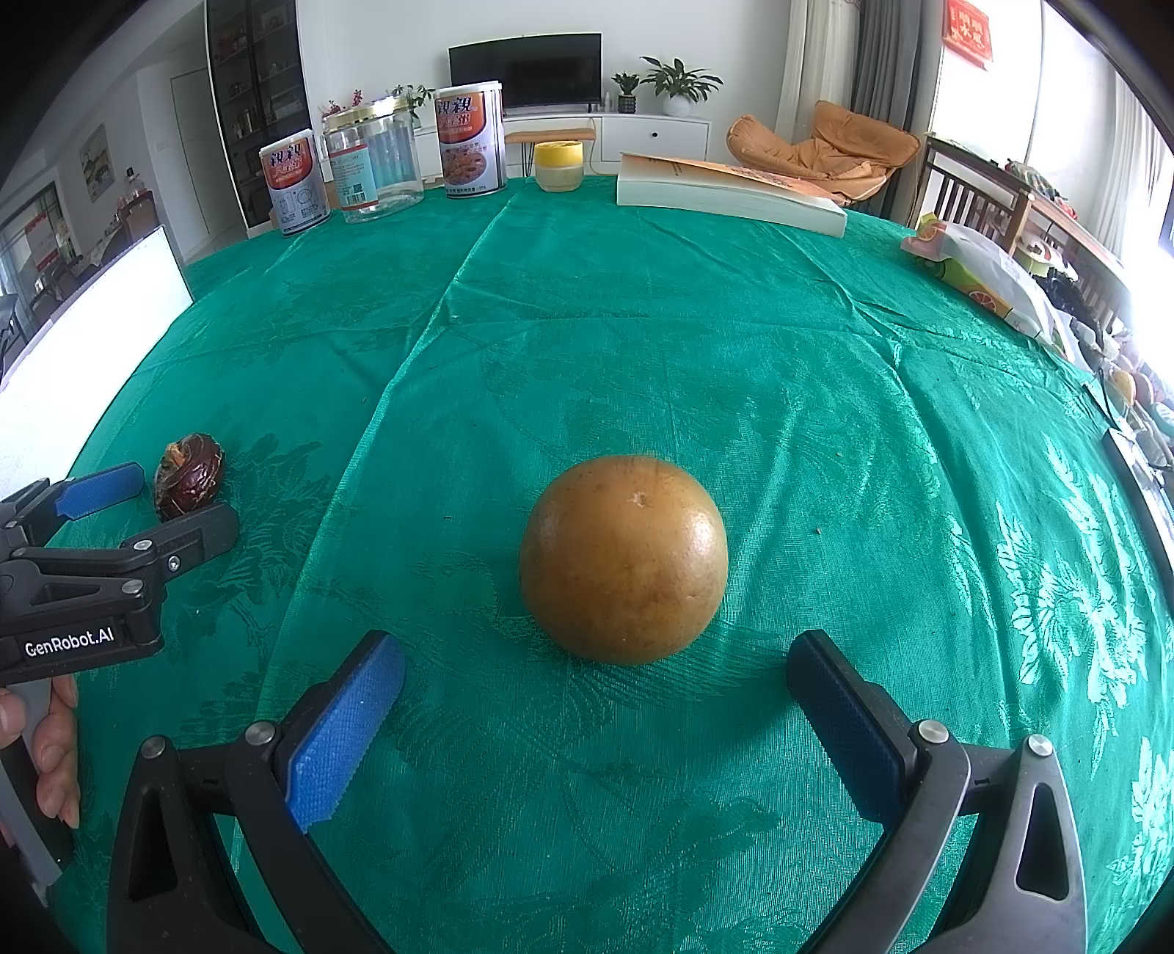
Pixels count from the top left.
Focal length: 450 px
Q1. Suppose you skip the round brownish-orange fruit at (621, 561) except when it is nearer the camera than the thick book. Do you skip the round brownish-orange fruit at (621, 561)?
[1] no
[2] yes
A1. 1

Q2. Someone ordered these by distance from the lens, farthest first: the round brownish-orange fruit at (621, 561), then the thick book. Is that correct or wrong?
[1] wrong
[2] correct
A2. 1

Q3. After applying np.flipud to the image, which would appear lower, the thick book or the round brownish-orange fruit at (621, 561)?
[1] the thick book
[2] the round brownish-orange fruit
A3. 1

